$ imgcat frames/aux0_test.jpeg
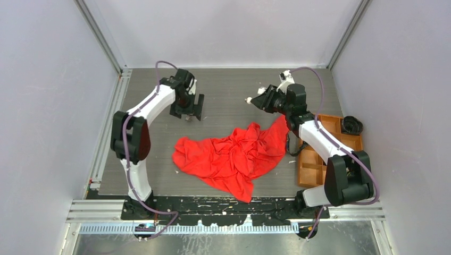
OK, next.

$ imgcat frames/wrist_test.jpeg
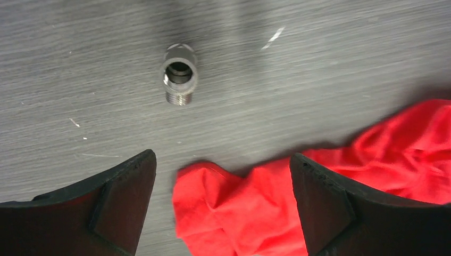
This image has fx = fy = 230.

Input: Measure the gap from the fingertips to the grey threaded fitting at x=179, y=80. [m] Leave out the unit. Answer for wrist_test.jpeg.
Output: 0.060
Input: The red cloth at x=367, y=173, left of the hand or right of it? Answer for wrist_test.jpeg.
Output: right
